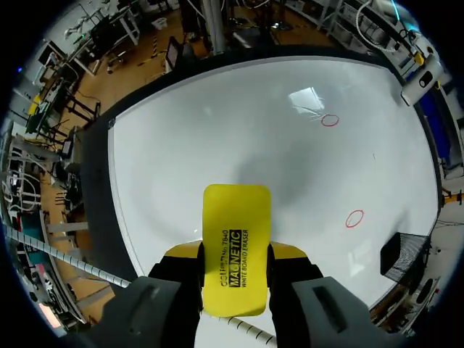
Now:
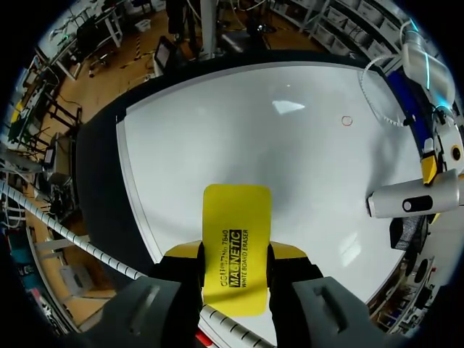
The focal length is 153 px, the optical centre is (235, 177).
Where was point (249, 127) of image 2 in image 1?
[203, 131]
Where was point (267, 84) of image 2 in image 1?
[232, 85]
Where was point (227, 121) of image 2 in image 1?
[185, 126]
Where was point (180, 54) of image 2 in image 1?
[189, 53]
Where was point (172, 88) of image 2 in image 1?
[149, 97]
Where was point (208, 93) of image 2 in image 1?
[175, 100]
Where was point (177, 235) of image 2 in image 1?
[138, 222]
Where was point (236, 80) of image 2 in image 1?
[203, 84]
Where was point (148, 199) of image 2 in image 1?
[123, 191]
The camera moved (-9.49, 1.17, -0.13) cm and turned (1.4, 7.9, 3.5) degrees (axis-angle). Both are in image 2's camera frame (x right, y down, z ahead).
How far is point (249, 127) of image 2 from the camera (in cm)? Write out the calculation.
Match in image 1: (203, 131)
Lens distortion: small
Corrected for the turn = (203, 131) rotated by (-1.4, -7.9, -3.5) degrees = (178, 136)
Shift in x = 178 − 249 = -71 px
Pixels from centre = 178 − 235 = -57 px
Depth = (focal length × move right − pixels from centre × move ahead) / shift = (153 × (-9.49) − (-57) × (-0.13)) / (-71) = (-1451.97 − 7.41) / (-71) = -1459.38 / (-71) = 20.6 cm
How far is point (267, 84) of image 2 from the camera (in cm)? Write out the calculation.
Match in image 1: (232, 85)
Lens distortion: too large to triangulate
Depth ≈ 21.5 cm
